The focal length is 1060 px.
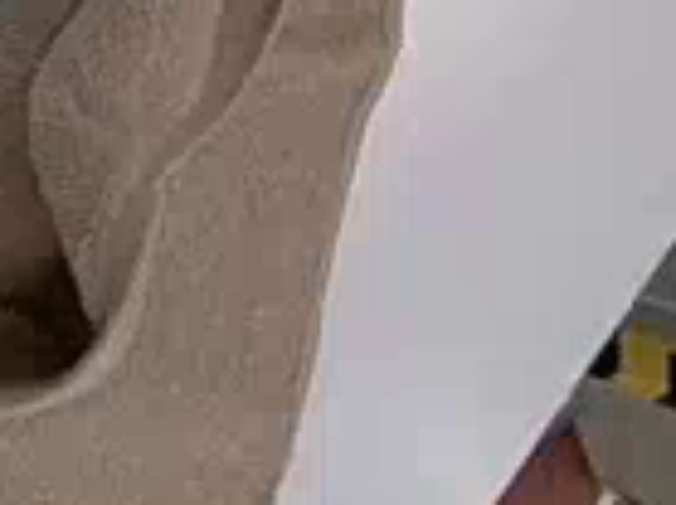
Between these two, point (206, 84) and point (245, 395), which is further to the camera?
point (245, 395)

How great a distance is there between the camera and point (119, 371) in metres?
0.315

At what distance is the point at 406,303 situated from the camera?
42.8 centimetres

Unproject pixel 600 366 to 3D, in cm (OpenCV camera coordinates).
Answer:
(53.9, 24.2, 240.2)

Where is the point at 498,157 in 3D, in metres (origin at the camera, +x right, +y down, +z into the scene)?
(0.062, -0.038, 0.445)

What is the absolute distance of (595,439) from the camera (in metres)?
2.763

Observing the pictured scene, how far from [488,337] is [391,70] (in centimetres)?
16.4

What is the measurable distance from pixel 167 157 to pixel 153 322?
0.202 ft

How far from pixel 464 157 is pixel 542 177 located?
6.2 cm

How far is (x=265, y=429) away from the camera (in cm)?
38.0

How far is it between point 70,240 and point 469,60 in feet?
0.638

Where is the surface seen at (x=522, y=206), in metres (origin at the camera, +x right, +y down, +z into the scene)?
(0.075, -0.020, 0.472)

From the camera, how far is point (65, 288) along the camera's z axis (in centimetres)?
28.7

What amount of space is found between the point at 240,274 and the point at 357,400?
0.102 meters

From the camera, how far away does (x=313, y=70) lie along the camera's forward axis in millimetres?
336

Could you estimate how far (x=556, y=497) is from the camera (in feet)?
9.496

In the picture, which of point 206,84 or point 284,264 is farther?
point 284,264

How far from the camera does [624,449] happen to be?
2.700 meters

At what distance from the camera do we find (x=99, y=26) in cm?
25.4

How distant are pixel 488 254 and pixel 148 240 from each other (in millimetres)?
217
